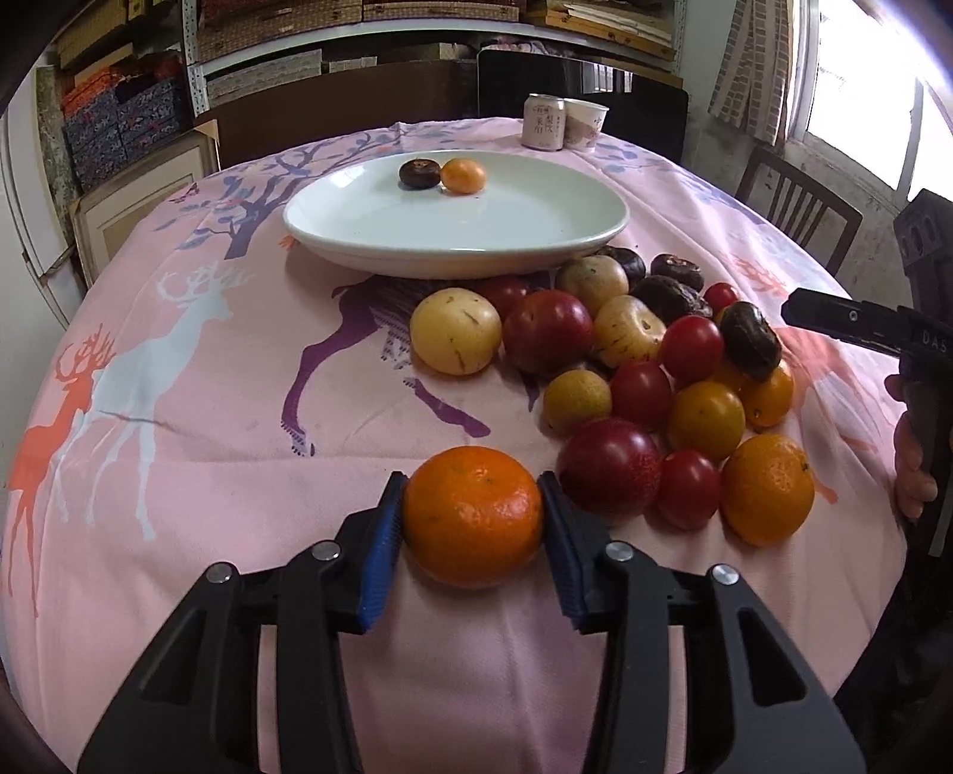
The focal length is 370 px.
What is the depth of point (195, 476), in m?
0.13
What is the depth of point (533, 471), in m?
0.14
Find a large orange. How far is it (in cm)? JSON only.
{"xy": [471, 501], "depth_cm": 9.6}
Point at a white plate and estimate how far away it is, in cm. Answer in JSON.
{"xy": [541, 213], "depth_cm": 27.1}
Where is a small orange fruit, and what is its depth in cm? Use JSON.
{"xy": [766, 479], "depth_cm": 10.0}
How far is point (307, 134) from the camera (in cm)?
86.1
